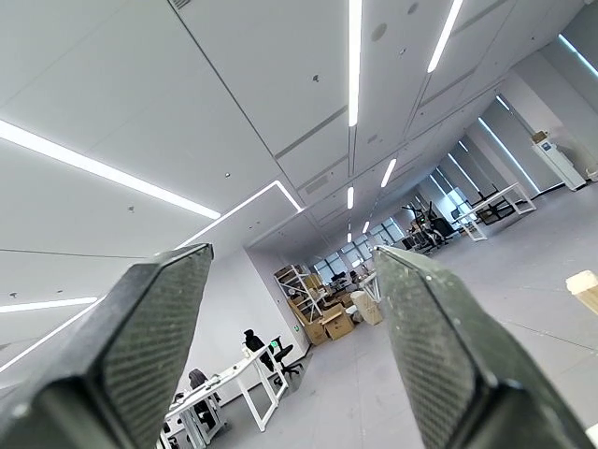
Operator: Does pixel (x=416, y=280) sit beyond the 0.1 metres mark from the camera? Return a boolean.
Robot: false
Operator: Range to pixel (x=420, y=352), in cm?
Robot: approx. 6.7 centimetres
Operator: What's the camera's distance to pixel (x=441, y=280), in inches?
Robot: approx. 2.6 inches
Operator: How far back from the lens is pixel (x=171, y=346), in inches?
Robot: approx. 2.9 inches
